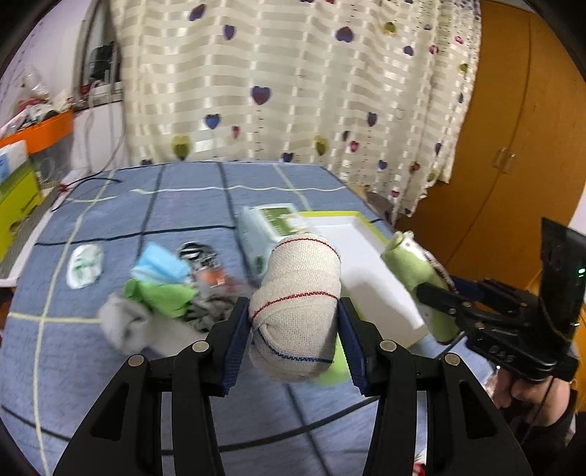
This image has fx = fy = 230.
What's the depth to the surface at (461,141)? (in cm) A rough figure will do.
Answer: about 75 cm
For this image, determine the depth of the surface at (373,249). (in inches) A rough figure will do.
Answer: about 17 in
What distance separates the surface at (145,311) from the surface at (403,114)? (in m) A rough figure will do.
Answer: about 1.03 m
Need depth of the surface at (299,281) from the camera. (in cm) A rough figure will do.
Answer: about 11 cm
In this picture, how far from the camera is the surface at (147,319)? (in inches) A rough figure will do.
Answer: about 7 in
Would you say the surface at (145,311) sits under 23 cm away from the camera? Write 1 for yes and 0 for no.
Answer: 1
